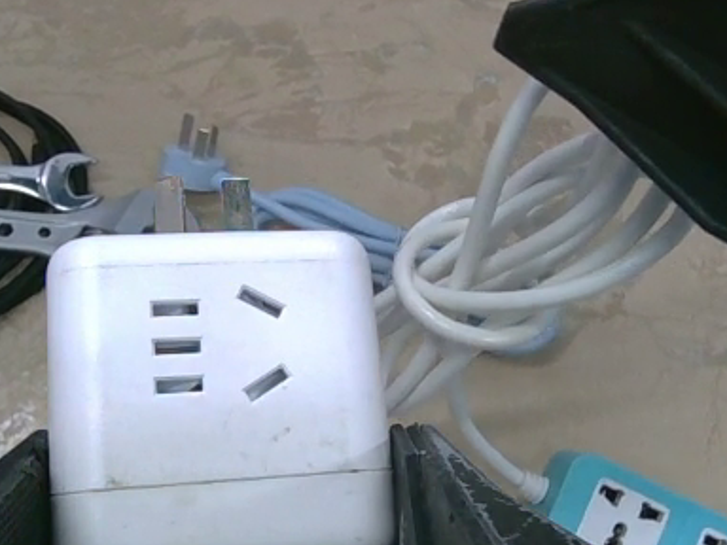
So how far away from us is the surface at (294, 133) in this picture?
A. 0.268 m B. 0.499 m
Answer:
B
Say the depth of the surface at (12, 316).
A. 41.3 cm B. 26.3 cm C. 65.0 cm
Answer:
A
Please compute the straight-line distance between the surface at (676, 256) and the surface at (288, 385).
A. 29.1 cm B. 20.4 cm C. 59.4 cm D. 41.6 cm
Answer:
D
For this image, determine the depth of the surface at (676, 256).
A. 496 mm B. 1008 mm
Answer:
A
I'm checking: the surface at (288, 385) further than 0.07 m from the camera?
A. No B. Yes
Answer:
B
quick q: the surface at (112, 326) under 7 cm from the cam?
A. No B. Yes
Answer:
A
